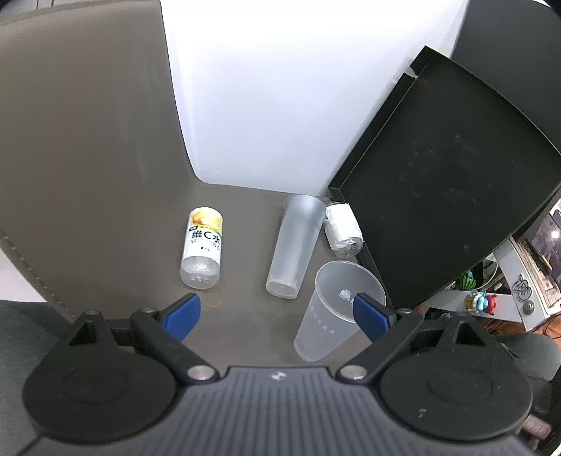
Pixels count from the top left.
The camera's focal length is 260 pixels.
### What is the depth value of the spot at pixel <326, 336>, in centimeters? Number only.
29.1

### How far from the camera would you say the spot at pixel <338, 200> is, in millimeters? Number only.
622

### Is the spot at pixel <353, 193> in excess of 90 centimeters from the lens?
No.

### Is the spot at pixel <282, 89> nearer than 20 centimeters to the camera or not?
No.

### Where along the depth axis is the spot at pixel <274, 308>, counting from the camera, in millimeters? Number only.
414

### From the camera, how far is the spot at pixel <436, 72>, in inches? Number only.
14.3

